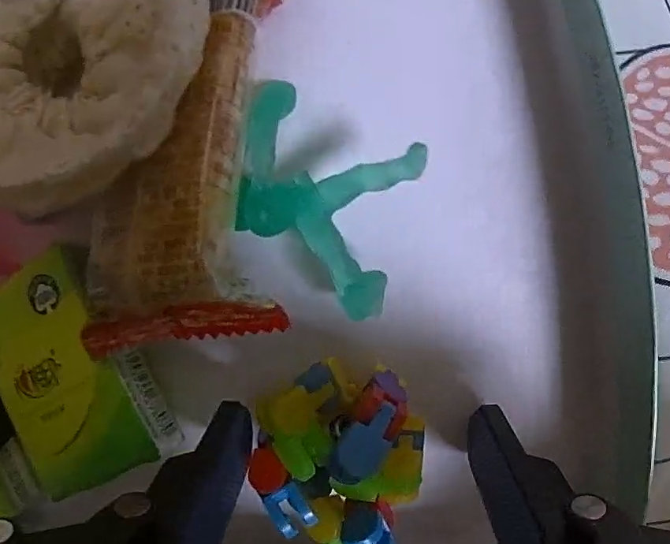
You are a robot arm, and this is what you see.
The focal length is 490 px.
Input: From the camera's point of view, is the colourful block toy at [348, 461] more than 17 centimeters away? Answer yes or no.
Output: No.
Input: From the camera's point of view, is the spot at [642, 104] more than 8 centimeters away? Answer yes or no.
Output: Yes.
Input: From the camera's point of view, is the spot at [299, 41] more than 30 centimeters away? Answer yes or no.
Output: No.
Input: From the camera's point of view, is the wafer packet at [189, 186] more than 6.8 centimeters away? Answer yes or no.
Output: Yes.
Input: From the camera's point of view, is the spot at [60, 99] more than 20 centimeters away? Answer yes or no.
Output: No.
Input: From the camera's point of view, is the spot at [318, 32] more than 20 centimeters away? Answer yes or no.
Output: No.
